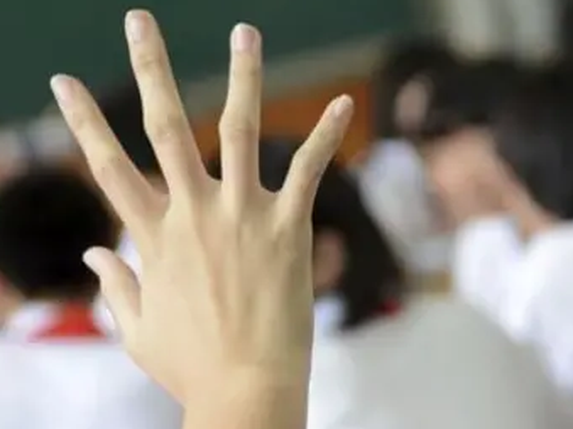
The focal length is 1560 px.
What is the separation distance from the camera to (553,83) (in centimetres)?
221

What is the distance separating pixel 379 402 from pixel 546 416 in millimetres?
322

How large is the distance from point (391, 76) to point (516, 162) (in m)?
1.23

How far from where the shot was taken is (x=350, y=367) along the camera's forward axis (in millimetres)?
1574

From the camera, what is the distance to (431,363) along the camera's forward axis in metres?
1.63

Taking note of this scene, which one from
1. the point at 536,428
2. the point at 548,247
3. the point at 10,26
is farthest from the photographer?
the point at 10,26

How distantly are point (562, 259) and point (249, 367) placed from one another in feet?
4.10

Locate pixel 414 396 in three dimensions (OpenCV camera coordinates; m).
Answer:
(0.13, 0.18, 1.57)

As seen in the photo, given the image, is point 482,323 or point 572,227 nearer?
point 482,323

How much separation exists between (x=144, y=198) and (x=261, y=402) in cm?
13

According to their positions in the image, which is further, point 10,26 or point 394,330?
point 10,26

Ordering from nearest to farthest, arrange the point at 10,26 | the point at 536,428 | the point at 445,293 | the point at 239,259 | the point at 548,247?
1. the point at 239,259
2. the point at 536,428
3. the point at 548,247
4. the point at 445,293
5. the point at 10,26

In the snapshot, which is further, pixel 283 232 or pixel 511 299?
pixel 511 299

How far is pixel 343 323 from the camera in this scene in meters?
1.72

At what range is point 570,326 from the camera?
6.59 ft

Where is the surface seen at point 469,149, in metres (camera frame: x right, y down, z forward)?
(0.31, -0.11, 2.69)

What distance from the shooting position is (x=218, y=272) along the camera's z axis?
818 millimetres

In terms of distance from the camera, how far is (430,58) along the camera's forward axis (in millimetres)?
3410

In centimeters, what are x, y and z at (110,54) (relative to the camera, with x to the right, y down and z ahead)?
(-47, -43, 415)

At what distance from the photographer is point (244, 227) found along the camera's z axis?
0.82 metres

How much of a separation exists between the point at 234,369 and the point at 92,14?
11.2 feet

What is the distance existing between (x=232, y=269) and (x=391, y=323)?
0.90m

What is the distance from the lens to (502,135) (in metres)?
2.21
